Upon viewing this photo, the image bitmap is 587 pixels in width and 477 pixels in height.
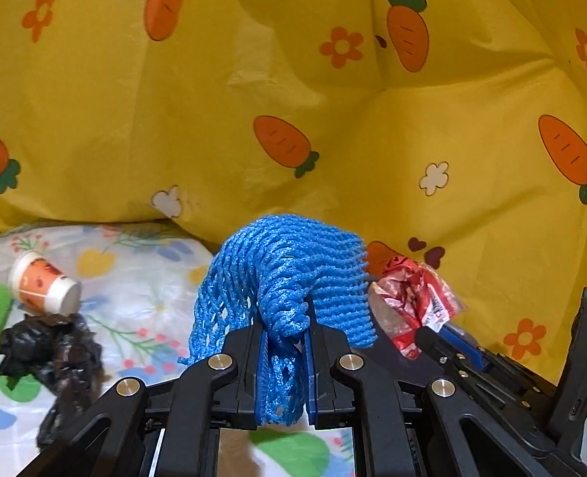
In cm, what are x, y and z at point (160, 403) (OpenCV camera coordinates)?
(-3.5, 4.4, 6.5)

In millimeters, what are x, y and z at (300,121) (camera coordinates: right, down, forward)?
(14, -222, 539)

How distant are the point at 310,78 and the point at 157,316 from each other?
0.473m

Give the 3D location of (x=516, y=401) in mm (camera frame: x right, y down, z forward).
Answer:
(134, 98, 121)

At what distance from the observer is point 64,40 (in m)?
0.229

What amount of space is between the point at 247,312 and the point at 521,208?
502mm

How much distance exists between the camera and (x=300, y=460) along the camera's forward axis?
232 millimetres

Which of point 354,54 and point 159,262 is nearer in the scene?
point 159,262

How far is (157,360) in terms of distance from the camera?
0.936 ft

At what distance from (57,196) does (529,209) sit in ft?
2.518

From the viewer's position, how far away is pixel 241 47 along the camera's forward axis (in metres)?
0.427

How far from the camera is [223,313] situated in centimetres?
12.6

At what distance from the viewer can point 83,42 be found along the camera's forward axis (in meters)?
0.236

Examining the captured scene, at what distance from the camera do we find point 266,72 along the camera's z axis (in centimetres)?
46.7

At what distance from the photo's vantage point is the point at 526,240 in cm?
39.8

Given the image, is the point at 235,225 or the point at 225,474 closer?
the point at 225,474

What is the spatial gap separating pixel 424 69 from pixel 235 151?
38.9 centimetres

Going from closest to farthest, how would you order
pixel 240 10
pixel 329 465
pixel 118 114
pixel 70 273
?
pixel 329 465, pixel 118 114, pixel 70 273, pixel 240 10

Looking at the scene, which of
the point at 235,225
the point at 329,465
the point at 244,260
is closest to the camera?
the point at 244,260

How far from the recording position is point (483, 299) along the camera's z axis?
0.466 metres

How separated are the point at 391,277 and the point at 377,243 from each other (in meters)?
0.358

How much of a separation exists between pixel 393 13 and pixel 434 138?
249 millimetres

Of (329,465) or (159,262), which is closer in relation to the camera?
(329,465)
